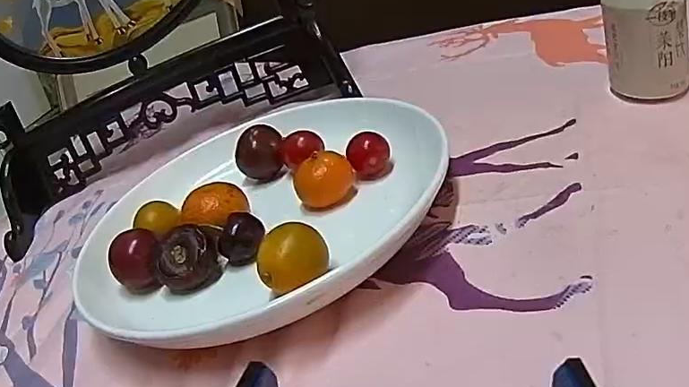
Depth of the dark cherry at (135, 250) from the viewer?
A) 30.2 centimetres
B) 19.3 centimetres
A) 30.2 centimetres
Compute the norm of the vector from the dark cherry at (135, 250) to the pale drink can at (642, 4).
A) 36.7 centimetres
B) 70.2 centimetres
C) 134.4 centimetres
A) 36.7 centimetres
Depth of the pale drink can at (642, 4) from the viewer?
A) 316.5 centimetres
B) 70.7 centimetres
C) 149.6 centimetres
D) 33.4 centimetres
D) 33.4 centimetres
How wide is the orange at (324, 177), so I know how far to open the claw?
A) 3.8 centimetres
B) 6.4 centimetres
A) 3.8 centimetres
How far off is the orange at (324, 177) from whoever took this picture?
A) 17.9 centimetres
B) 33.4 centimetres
B) 33.4 centimetres
